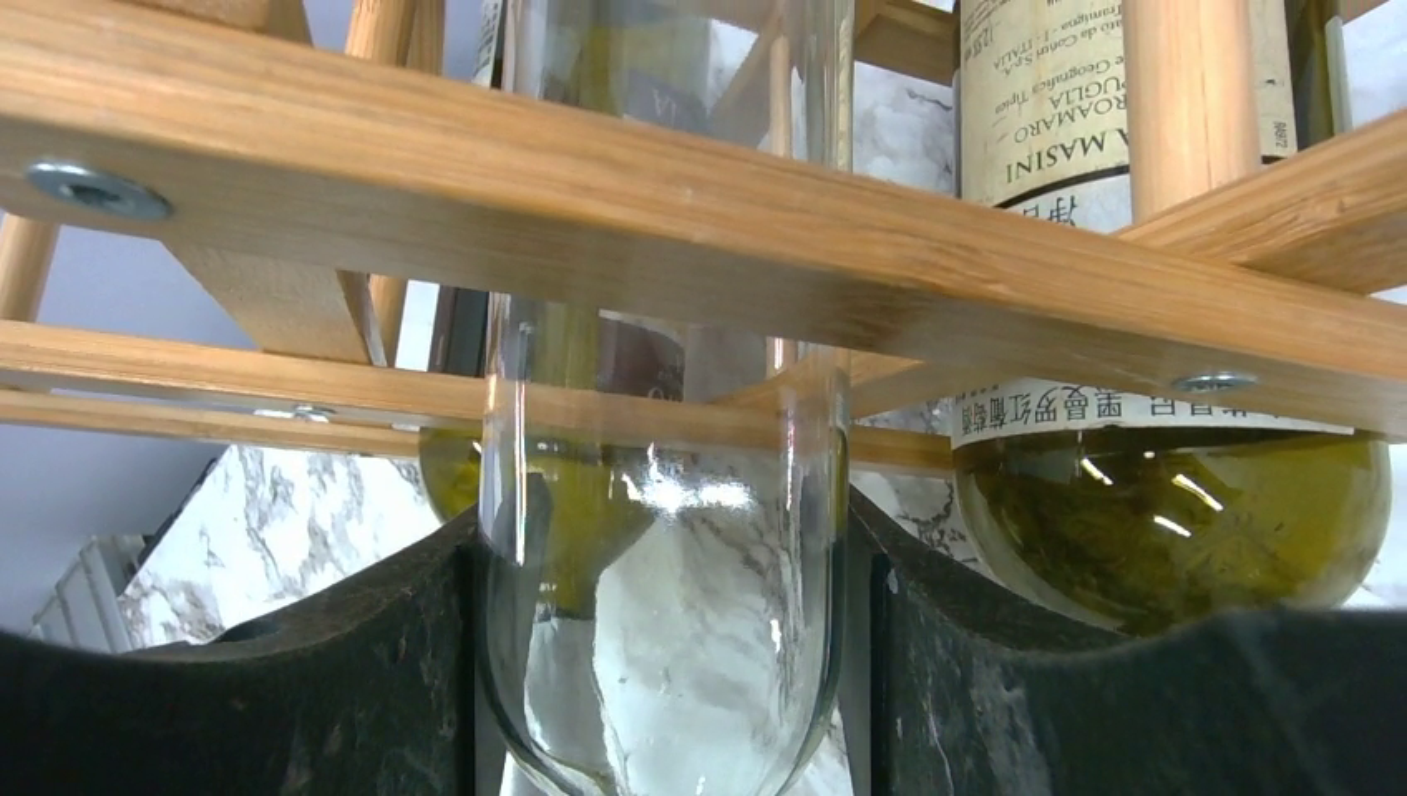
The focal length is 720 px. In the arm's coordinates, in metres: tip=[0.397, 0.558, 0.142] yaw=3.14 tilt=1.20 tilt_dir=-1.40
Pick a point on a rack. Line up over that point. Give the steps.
Rack: at (339, 166)
Going straight down, the gripper lands at: (682, 493)
Gap right in the picture ≈ 0.029 m (measured parallel to the ground, though from here the point appears left of the landing spot)
Gap up in the picture ≈ 0.004 m
Picture right, in the arm's axes = (cos(yaw), sin(yaw)) = (cos(3.14), sin(3.14)) = (-1.000, 0.002)
Picture up, in the arm's axes = (-sin(yaw), cos(yaw)) = (-0.002, -1.000)
Move = gap right * picture right + gap up * picture up = 0.029 * (-1.000, 0.002) + 0.004 * (-0.002, -1.000) = (-0.029, -0.004) m
Goal = tip + move = (0.397, 0.558) + (-0.029, -0.004) = (0.368, 0.554) m
Distance to move = sqrt((-0.029)^2 + (-0.004)^2) = 0.029 m
Lined up before moving (within 0.02 m)? 0.029 >= 0.02, so no
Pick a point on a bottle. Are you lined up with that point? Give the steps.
Bottle: at (1160, 509)
Going straight down, the gripper lands at: (682, 493)
Gap right in the picture ≈ 0.086 m
Gap up in the picture ≈ -0.007 m
Picture right, in the arm's axes = (cos(yaw), sin(yaw)) = (cos(3.14), sin(3.14)) = (-1.000, 0.002)
Picture up, in the arm's axes = (-sin(yaw), cos(yaw)) = (-0.002, -1.000)
Move = gap right * picture right + gap up * picture up = 0.086 * (-1.000, 0.002) + (-0.007) * (-0.002, -1.000) = (-0.086, 0.007) m
Goal = tip + move = (0.397, 0.558) + (-0.086, 0.007) = (0.311, 0.565) m
Distance to move = sqrt((-0.086)^2 + 0.007^2) = 0.086 m
Lined up (within 0.02 m)? 0.086 >= 0.02, so no
